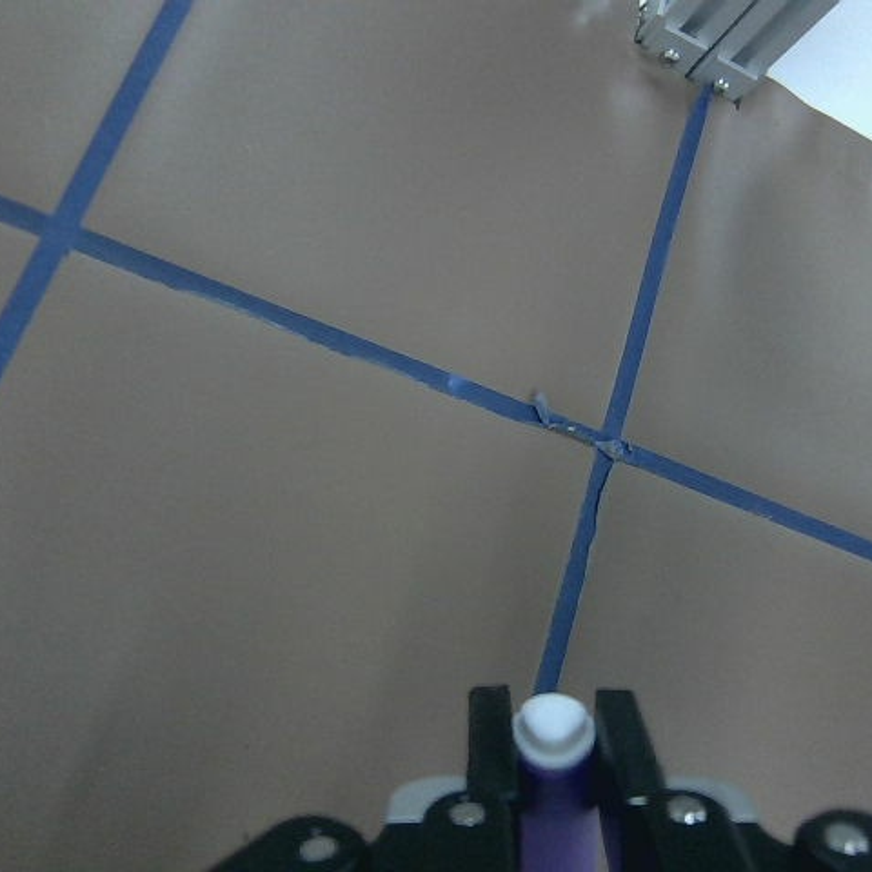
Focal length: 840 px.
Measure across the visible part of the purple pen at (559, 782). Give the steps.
True size: about 1.0 cm
Opposite edges: (523, 785), (590, 781)
Size in the image = sqrt((590 - 523)^2 + (785 - 781)^2) = 67 px
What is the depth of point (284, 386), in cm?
34.3
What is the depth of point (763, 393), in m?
0.428
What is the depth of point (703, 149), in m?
0.447
